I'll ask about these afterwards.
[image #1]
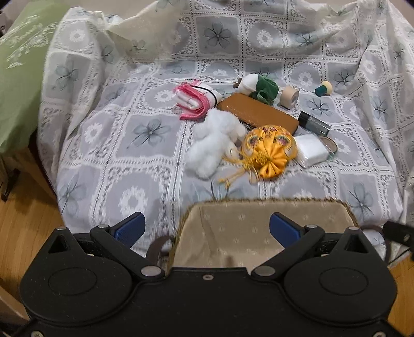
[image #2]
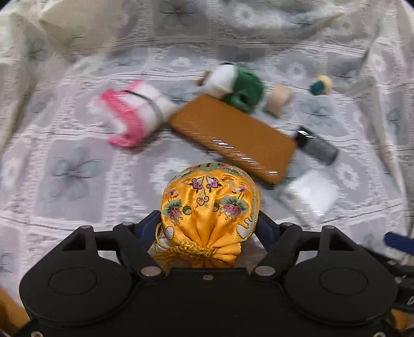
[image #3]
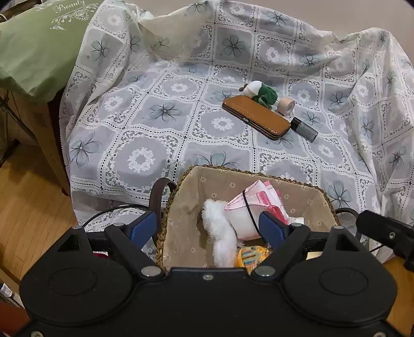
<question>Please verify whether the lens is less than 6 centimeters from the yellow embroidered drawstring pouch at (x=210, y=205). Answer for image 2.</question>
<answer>No</answer>
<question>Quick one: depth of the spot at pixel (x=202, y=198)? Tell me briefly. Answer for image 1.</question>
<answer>The camera is 25 centimeters from the spot at pixel (x=202, y=198).</answer>
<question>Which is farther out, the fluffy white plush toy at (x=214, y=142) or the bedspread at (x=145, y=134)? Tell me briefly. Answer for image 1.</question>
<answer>the bedspread</answer>
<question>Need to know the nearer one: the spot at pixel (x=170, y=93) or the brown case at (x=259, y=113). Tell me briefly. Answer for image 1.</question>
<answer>The brown case at (x=259, y=113) sits closer.</answer>
